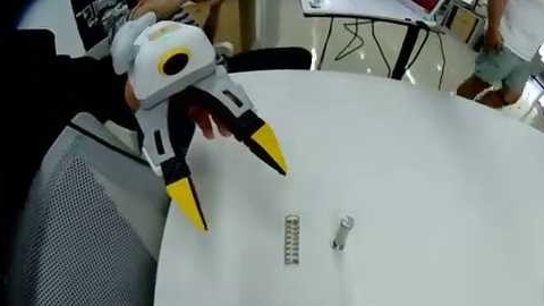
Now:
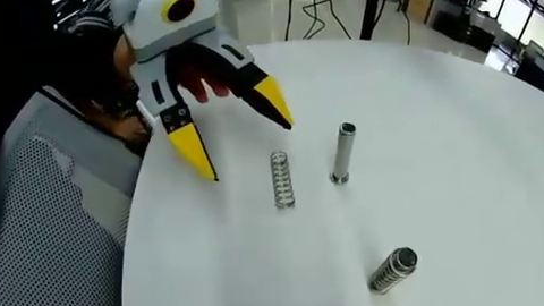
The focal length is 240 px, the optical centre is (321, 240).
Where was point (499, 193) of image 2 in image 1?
[476, 266]
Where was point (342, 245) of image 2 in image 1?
[329, 302]
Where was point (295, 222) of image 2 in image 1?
[297, 278]
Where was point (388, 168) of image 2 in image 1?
[381, 238]
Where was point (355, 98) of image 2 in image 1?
[370, 155]
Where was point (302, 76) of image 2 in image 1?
[326, 120]
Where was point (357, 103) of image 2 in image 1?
[370, 163]
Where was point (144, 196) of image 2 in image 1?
[176, 226]
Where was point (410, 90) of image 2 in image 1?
[425, 147]
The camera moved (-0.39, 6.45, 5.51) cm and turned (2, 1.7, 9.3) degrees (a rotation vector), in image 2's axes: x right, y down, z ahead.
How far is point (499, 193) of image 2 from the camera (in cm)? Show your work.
In image 1: (476, 266)
Lens distortion: too large to triangulate
Estimated depth ≈ 21.4 cm
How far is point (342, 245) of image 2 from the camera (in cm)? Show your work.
In image 1: (329, 302)
Lens distortion: small
Corrected for the turn = (329, 302) rotated by (-2, -1.7, -9.3) degrees = (333, 309)
Shift in y = 309 − 245 = 64 px
Pixels from centre = 309 − 240 = 69 px
Depth = (focal length × move down − pixels from centre × move ahead) / shift = (240 × 6.45 − 69 × 5.51) / 64 = (1548 − 380.19) / 64 = 1167.81 / 64 = 18.2 cm
